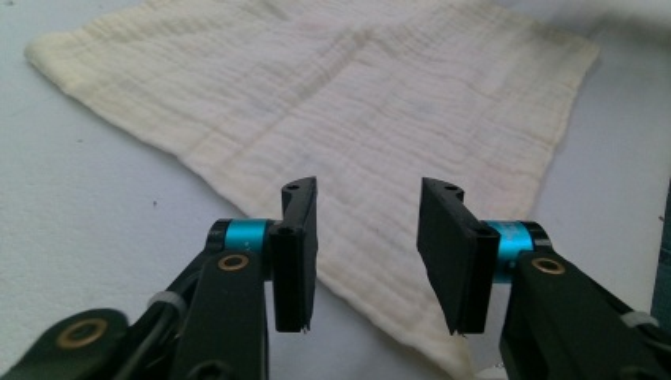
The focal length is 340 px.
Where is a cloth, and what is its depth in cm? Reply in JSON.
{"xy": [356, 102], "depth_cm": 20.7}
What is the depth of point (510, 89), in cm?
23.3
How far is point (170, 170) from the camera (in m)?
0.164
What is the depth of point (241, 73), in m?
0.214
